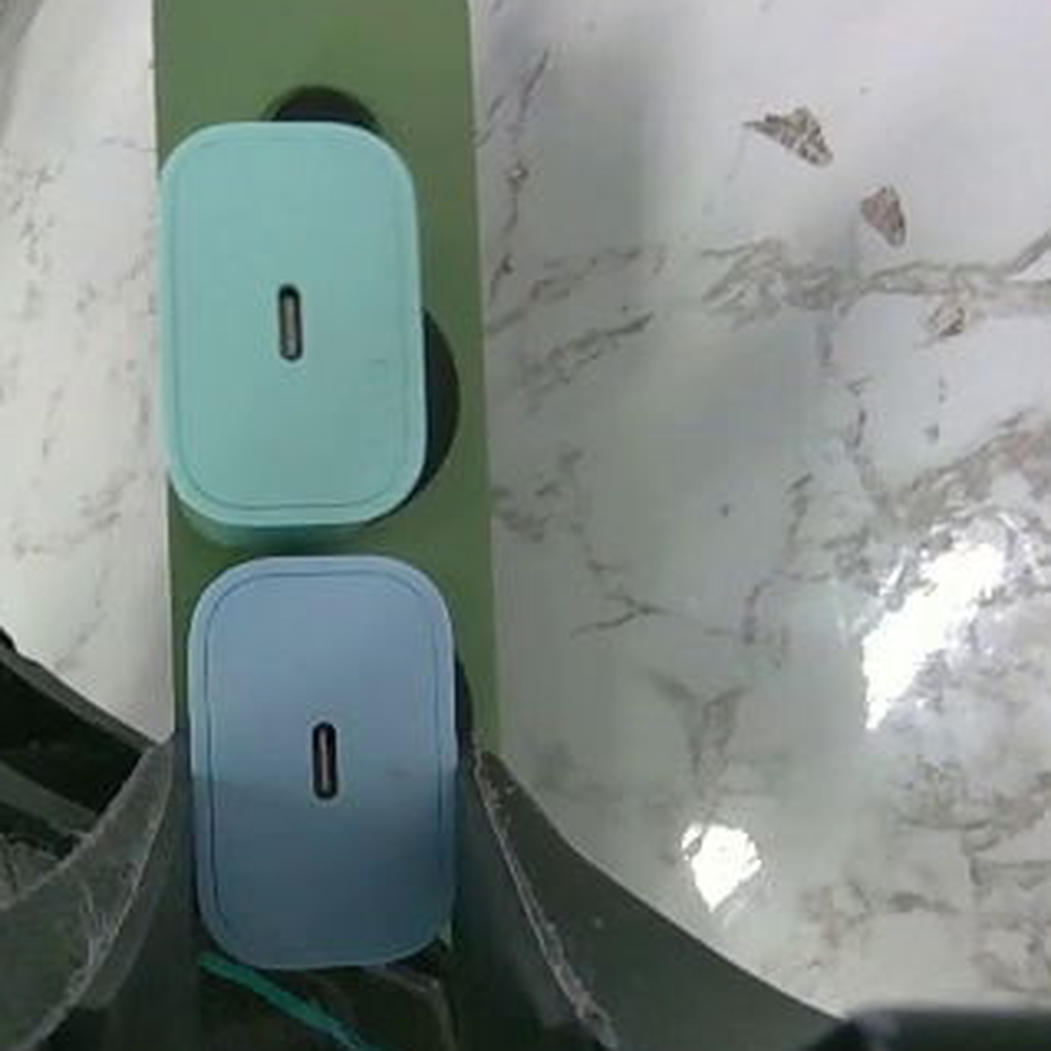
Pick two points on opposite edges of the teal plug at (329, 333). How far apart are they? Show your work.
Physical size ≈ 2.7 cm
Edge pixels: (166, 339), (423, 331)
Apparent size = sqrt((423 - 166)^2 + (339 - 331)^2) = 257 px
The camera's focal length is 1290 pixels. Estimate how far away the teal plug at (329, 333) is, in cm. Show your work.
Depth = focal length * physical size / apparent size = 1290 * 2.7 / 257 = 13.6 cm
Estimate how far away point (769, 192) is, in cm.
19.7
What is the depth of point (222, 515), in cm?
13.5
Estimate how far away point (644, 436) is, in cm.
20.7
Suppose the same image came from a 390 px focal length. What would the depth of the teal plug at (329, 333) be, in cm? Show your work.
Depth = focal length * physical size / apparent size = 390 * 2.7 / 257 = 4.1 cm
